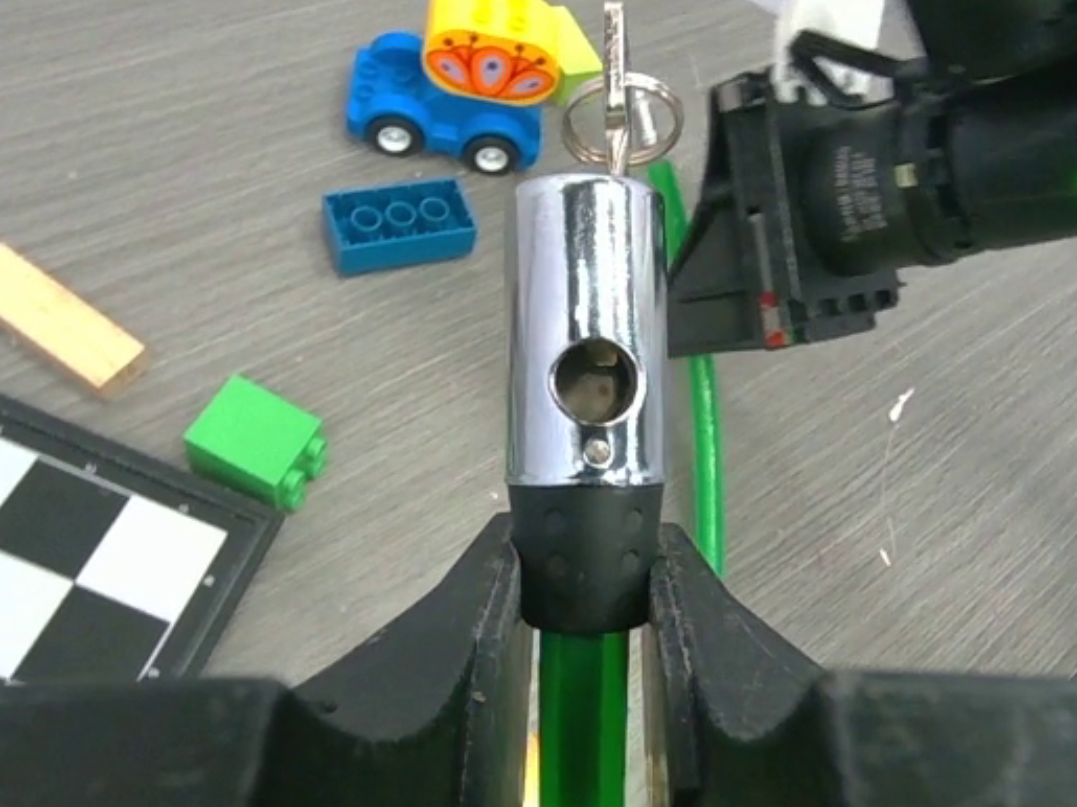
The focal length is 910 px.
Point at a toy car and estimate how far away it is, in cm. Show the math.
Pixel: (410, 118)
Endpoints: (352, 84), (540, 121)
Size in pixels = sqrt((540 - 352)^2 + (121 - 84)^2) = 192 px
True size: about 9.3 cm
Depth = focal length * true size / size in pixels = 910 * 9.3 / 192 = 44.1 cm
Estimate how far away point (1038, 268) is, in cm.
55.2
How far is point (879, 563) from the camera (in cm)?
42.1
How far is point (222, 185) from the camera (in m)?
0.41
